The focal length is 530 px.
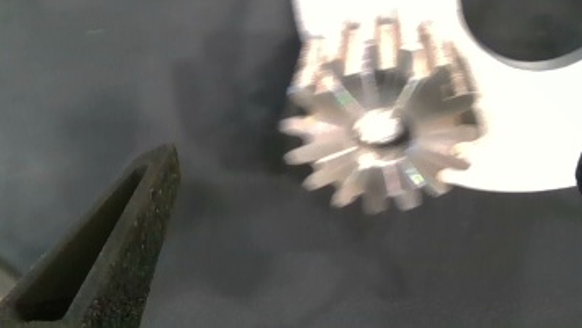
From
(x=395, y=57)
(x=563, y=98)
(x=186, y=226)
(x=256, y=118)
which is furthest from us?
(x=186, y=226)

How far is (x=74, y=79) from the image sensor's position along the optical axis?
188 mm

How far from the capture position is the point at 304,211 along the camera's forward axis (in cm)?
20.3

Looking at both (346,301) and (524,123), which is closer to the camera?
(524,123)

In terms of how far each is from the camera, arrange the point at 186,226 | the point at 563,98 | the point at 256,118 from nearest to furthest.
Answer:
1. the point at 563,98
2. the point at 256,118
3. the point at 186,226

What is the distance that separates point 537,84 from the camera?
15.4cm

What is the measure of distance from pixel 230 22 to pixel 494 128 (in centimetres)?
9.0

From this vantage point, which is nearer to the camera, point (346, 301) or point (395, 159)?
point (395, 159)

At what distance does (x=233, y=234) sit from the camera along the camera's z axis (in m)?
0.21

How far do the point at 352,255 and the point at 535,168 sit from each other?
78 millimetres

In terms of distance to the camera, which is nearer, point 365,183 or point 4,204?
point 365,183

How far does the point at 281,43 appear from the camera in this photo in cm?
16.9

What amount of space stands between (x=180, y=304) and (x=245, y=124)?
3.96 inches

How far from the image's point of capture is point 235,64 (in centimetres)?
17.6

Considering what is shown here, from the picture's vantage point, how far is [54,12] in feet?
0.58

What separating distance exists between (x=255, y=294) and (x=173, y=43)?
11.4 centimetres

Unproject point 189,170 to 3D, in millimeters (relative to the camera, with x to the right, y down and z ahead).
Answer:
(-37, 3, 202)

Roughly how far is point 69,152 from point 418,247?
0.453ft

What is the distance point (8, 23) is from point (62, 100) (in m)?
0.03

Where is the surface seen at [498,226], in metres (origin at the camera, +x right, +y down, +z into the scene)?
(0.078, 0.023, 0.193)

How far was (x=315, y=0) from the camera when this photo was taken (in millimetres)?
151

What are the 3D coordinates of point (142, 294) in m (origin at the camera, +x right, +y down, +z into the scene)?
(-0.029, 0.025, 0.104)

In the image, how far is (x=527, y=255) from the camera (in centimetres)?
19.8
